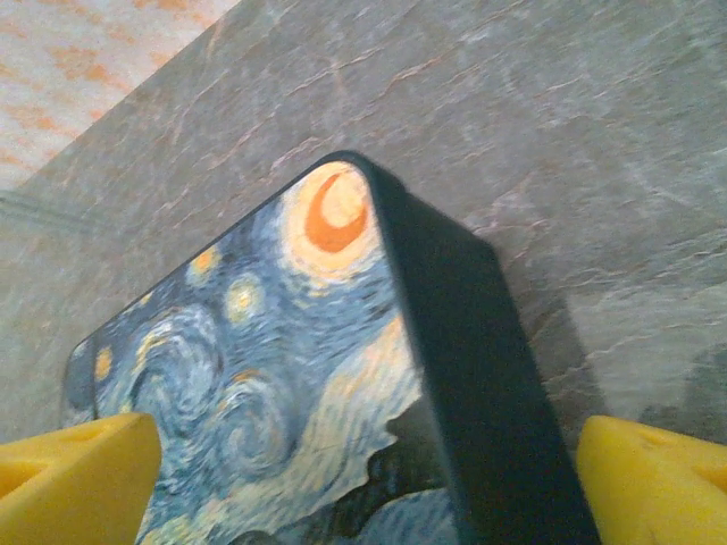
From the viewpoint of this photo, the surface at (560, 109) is 15.6 cm away.
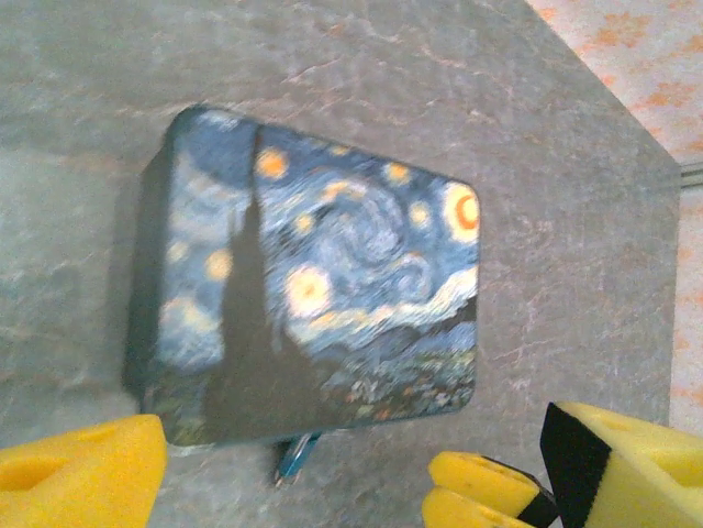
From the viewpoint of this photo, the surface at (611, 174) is 52.0 cm away.
